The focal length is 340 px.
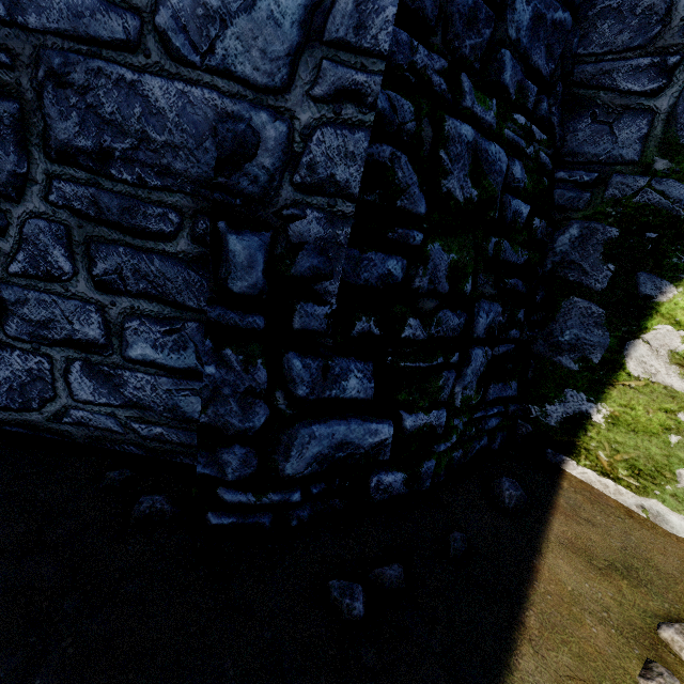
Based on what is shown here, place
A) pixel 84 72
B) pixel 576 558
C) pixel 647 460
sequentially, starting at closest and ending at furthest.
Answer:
pixel 84 72 → pixel 576 558 → pixel 647 460

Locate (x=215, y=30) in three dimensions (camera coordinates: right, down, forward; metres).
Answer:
(-0.59, -1.46, 1.60)

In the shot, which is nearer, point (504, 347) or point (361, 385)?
point (361, 385)

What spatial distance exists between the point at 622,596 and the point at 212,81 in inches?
156

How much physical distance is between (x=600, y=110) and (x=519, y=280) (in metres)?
1.59

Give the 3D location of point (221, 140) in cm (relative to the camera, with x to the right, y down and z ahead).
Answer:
(-61, -102, 173)

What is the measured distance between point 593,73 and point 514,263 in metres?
1.78

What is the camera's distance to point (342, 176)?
1810 millimetres

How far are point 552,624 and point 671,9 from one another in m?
4.46

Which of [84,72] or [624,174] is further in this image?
[624,174]

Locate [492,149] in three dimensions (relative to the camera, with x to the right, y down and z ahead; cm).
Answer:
(111, -143, 254)

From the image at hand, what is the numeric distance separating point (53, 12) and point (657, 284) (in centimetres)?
431

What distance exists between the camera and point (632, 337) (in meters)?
3.02

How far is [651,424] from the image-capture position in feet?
9.82

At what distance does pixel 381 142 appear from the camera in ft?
6.73

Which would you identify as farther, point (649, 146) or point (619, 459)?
point (619, 459)

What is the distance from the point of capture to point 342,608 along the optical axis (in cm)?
183

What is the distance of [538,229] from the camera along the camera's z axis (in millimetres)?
3189

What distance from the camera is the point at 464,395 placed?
2.89 metres

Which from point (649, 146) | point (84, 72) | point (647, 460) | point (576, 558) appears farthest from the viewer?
point (647, 460)

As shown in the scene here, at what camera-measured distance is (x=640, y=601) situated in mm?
2301

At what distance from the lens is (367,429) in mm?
2318

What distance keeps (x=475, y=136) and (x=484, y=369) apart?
1.87 meters
